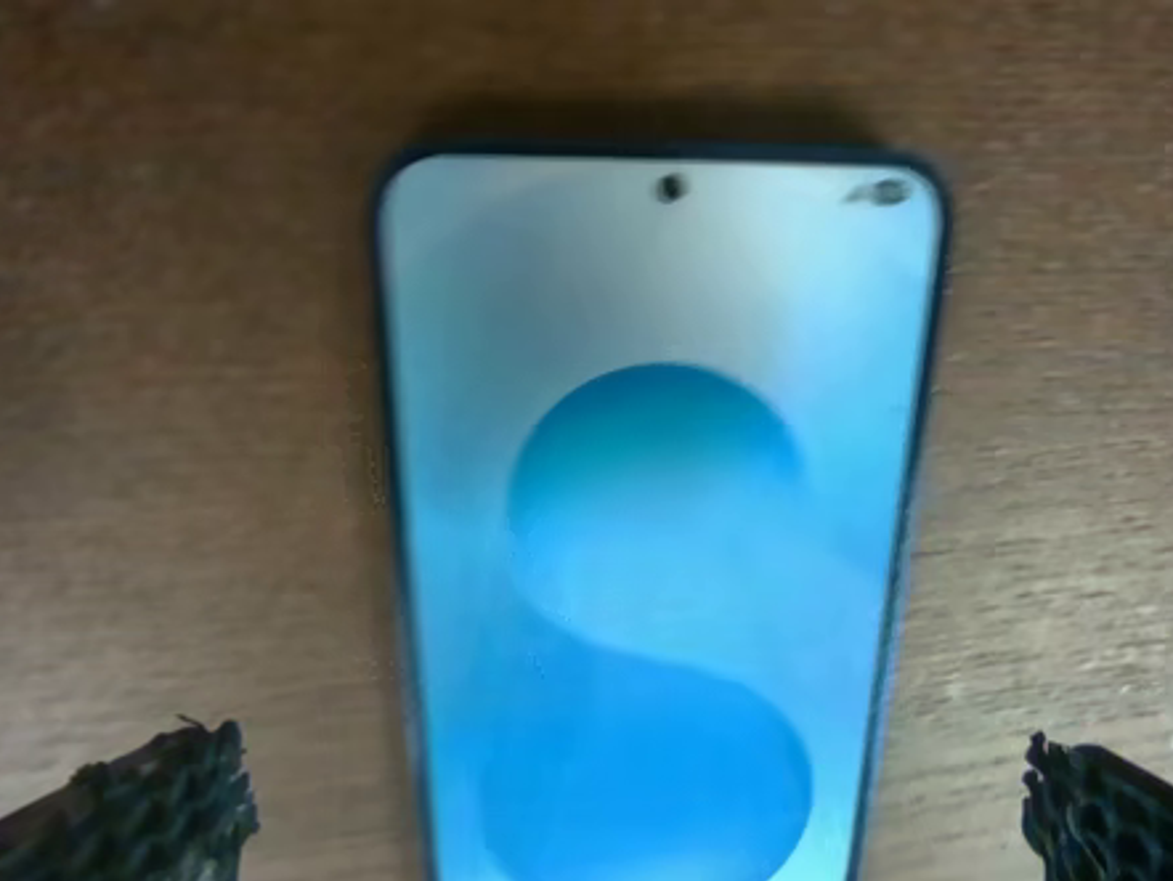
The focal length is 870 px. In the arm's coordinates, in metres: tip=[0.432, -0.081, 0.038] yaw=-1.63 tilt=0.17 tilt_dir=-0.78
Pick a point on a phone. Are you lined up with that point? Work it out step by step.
Phone: pixel (659, 309)
Going straight down, the gripper lands at: (621, 614)
Error right in the picture ≈ 0.005 m
Error up in the picture ≈ 0.046 m
Picture right, in the arm's axes = (cos(yaw), sin(yaw)) = (cos(-1.63), sin(-1.63)) = (-0.059, -0.998)
Picture up, in the arm's axes = (-sin(yaw), cos(yaw)) = (0.998, -0.059)
Move = error right × picture right + error up × picture up = 0.005 × (-0.059, -0.998) + 0.046 × (0.998, -0.059) = (0.046, -0.008) m
New position = tip + move = (0.432, -0.081) + (0.046, -0.008) = (0.478, -0.089) m
Distance to move = √(0.046² + (-0.008)²) = 0.047 m
Lined up (within 0.02 m)? 0.047 ≥ 0.02, so no
